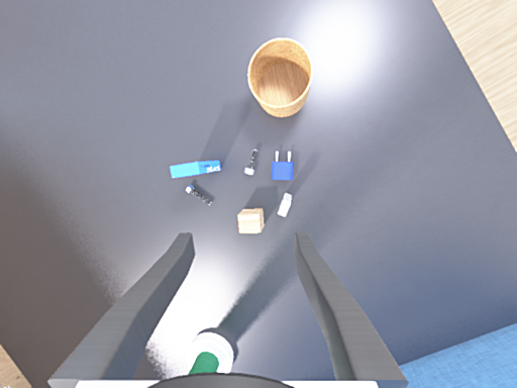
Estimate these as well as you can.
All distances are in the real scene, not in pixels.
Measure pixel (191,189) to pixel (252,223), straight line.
around 124 millimeters
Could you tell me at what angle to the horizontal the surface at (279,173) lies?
around 3°
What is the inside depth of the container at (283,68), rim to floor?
around 70 millimeters
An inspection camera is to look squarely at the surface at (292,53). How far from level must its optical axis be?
around 0°
